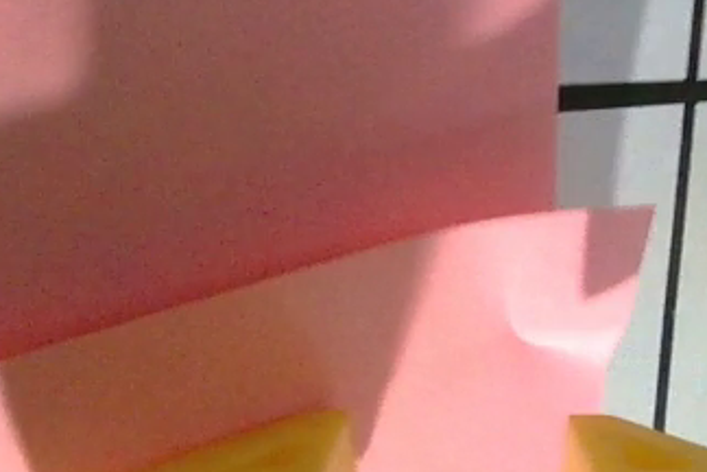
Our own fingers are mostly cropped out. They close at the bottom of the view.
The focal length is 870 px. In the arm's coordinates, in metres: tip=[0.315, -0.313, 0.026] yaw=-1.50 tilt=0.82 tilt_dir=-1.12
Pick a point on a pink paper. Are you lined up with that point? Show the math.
Pink paper: at (459, 341)
Going straight down, the gripper lands at: (397, 424)
Gap right in the picture ≈ 0.008 m
Gap up in the picture ≈ 0.008 m
Picture right, in the arm's axes = (cos(yaw), sin(yaw)) = (cos(-1.50), sin(-1.50)) = (0.071, -0.997)
Picture up, in the arm's axes = (-sin(yaw), cos(yaw)) = (0.997, 0.071)
Move = gap right × picture right + gap up × picture up = 0.008 × (0.071, -0.997) + 0.008 × (0.997, 0.071) = (0.009, -0.007) m
New position = tip + move = (0.315, -0.313) + (0.009, -0.007) = (0.324, -0.320) m
Distance to move = √(0.009² + (-0.007)²) = 0.011 m
Lined up (within 0.02 m)? 0.011 < 0.02, so yes
